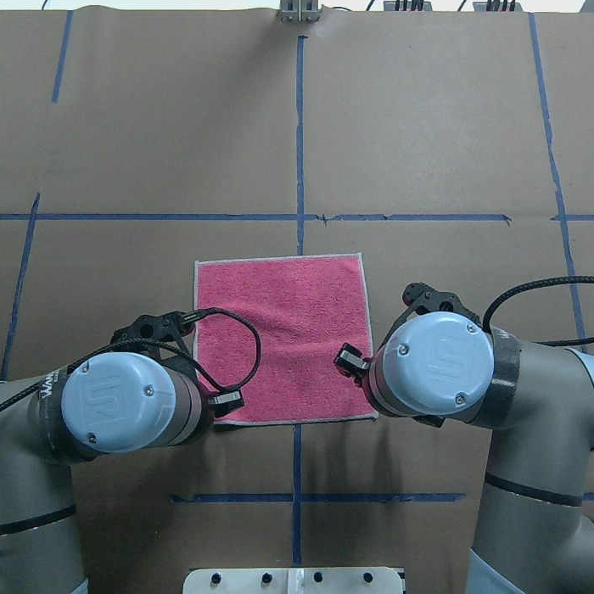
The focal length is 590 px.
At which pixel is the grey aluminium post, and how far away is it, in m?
(299, 2), 0.989 m
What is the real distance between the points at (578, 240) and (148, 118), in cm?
70.0
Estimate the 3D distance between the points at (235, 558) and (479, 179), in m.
0.646
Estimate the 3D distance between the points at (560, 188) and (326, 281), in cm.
39.9
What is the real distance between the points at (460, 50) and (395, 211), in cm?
33.9
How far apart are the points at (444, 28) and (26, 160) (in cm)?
72.8
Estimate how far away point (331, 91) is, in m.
0.982
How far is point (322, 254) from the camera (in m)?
0.872
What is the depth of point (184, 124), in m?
0.954
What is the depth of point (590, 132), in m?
0.956
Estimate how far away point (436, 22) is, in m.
1.034
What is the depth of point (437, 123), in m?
0.963
